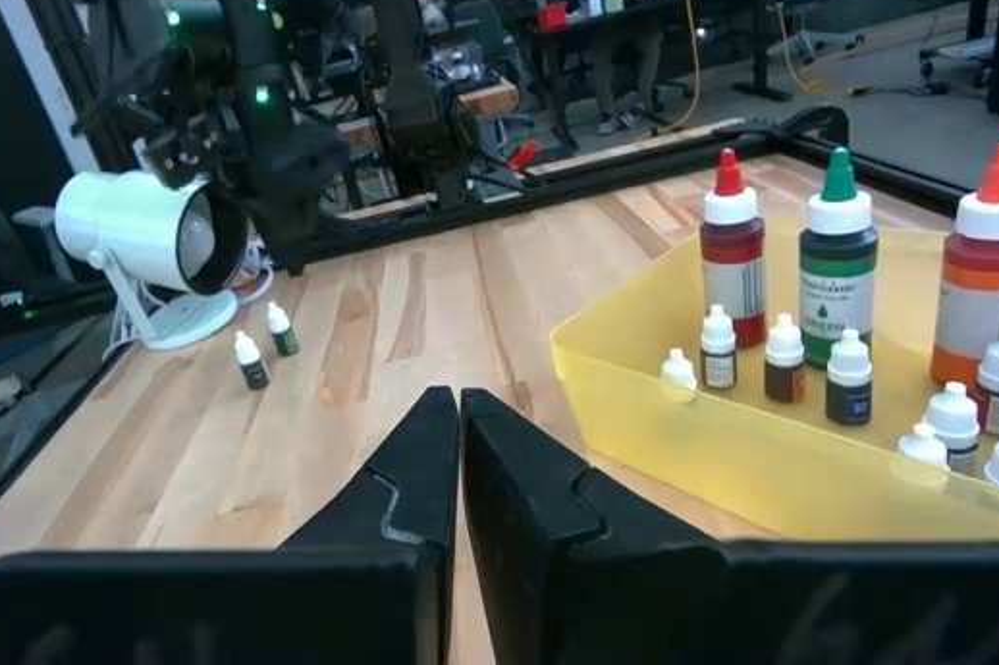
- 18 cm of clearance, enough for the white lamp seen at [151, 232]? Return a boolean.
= true
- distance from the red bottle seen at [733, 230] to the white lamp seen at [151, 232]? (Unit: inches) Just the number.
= 18
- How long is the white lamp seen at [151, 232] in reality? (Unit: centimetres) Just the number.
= 18
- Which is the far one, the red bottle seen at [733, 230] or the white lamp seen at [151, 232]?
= white lamp
